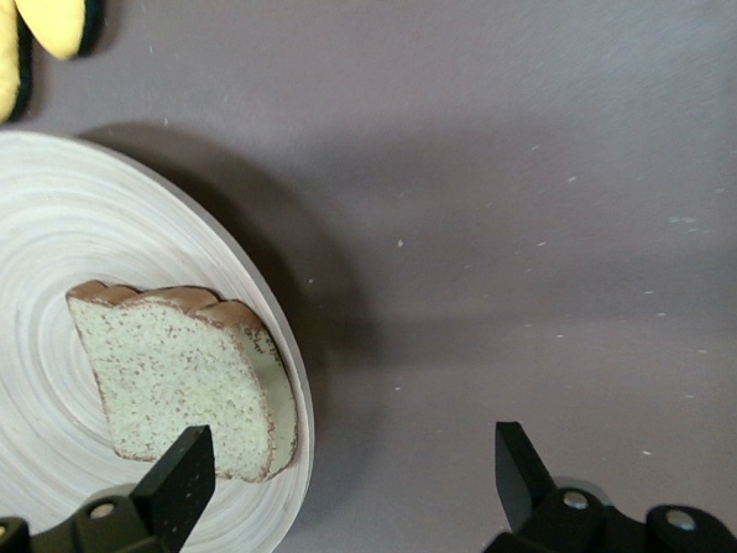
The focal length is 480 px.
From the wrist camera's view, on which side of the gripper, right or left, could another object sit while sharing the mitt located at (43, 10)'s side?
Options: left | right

left

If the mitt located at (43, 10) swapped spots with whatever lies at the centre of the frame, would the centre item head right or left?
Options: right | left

left

